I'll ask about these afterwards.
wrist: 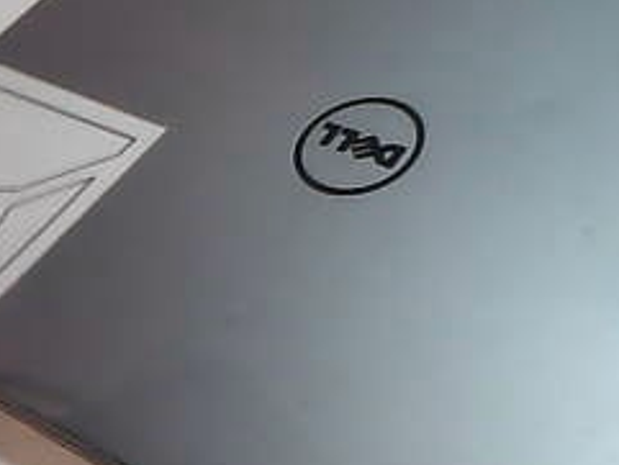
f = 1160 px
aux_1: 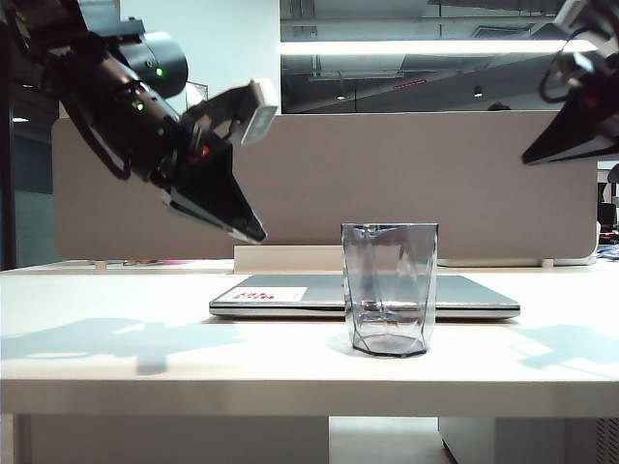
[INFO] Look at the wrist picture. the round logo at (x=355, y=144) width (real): 4.0 centimeters
